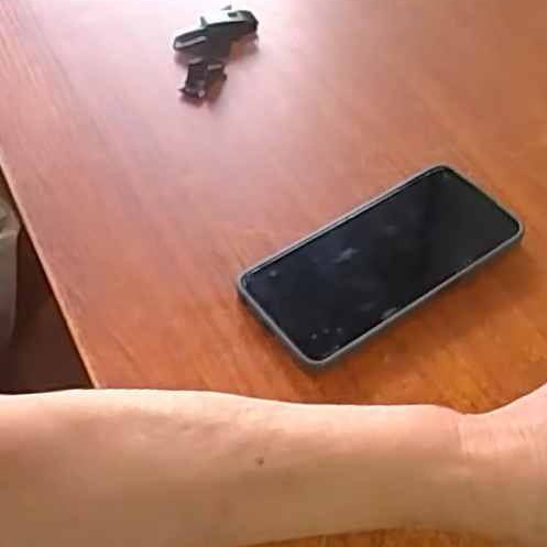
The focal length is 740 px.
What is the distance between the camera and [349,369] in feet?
1.272

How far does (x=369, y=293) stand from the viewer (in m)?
0.407

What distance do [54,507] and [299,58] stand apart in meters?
0.394

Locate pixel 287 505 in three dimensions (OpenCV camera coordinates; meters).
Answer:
(0.006, 0.095, 0.297)

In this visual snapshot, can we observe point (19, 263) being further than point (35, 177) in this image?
Yes

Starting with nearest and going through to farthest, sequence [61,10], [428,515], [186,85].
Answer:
[428,515] < [186,85] < [61,10]

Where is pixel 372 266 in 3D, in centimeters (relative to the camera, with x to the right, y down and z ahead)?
(5.7, -0.4, 42.2)

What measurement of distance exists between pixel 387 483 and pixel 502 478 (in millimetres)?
46

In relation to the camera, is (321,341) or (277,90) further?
(277,90)

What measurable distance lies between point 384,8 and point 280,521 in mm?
442

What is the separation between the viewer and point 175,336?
1.327ft

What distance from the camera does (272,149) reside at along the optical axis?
1.663 ft

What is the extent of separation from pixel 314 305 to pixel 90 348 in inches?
4.77

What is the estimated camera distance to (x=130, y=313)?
1.366 ft

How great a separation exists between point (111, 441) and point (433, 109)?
1.100 feet

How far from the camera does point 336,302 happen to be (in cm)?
40.3

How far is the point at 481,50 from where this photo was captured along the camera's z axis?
1.850 ft

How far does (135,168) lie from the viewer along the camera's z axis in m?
0.490

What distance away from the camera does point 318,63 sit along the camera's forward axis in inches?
22.50

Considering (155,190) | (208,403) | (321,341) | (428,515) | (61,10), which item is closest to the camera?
(428,515)

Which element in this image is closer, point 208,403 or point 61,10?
point 208,403

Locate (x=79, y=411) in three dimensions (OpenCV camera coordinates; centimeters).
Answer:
(-8.1, 5.8, 31.9)

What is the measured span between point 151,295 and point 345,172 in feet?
0.509
